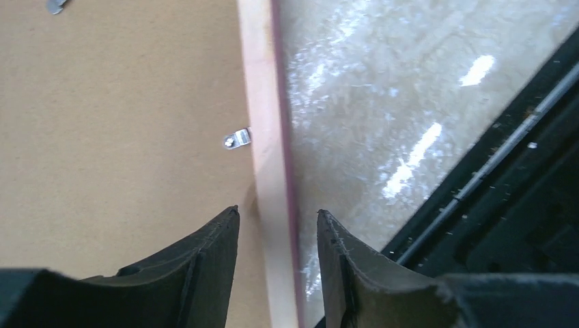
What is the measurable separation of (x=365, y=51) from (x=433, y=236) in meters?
0.102

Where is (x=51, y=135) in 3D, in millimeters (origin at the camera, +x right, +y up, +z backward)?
(-149, 19, -178)

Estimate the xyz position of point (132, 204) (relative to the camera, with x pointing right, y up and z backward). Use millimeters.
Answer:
(-99, -23, -179)

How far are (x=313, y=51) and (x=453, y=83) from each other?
0.230 ft

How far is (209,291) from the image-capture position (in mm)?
92

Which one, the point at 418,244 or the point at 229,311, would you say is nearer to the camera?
the point at 418,244

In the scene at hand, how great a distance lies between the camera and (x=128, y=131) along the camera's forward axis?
0.170m

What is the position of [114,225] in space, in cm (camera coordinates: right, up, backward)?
(-11.3, -3.7, -18.4)

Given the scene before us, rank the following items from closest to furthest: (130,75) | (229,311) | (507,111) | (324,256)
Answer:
(324,256) → (507,111) → (130,75) → (229,311)

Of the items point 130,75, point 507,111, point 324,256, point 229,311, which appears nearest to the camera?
point 324,256

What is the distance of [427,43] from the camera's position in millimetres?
139

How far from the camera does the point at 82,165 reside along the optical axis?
0.586 feet

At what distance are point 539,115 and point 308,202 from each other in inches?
4.70

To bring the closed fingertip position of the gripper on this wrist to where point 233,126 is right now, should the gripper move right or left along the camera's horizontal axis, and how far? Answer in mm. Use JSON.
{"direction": "left", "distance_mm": 25}

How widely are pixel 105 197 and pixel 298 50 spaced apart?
14.6 cm

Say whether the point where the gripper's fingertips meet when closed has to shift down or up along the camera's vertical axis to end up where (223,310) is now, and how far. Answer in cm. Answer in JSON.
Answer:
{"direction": "down", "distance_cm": 3.1}

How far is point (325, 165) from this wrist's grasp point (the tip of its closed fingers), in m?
0.036

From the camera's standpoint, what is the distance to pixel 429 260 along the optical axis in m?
0.156

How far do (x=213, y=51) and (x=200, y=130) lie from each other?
43mm

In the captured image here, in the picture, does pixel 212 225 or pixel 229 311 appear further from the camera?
pixel 229 311

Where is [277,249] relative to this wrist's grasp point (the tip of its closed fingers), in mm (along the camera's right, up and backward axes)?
(-1, -20, -8)

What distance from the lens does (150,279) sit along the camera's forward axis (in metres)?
0.064

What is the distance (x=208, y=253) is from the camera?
0.090 metres

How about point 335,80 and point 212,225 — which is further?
point 335,80

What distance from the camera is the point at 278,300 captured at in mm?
165

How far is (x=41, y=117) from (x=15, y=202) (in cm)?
6.3

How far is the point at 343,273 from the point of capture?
3.00 inches
